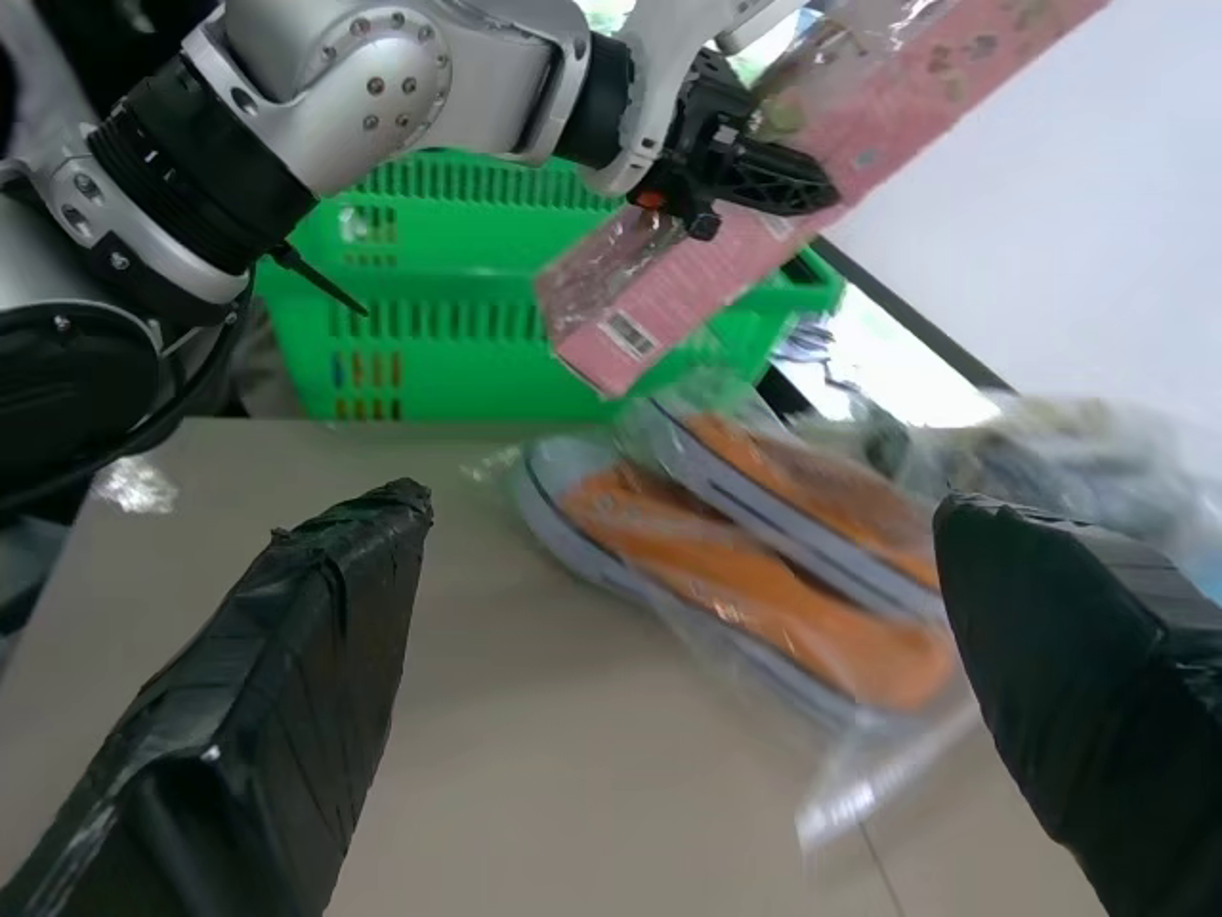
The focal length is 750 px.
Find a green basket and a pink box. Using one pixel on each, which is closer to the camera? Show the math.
Green basket: pixel (478, 308), depth ≈ 46.4 cm
Pink box: pixel (898, 106), depth ≈ 29.4 cm
Compare the depths: 29.4 < 46.4
Closer to the camera: pink box
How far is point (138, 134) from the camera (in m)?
0.221
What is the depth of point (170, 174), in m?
0.225
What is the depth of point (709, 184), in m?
0.293
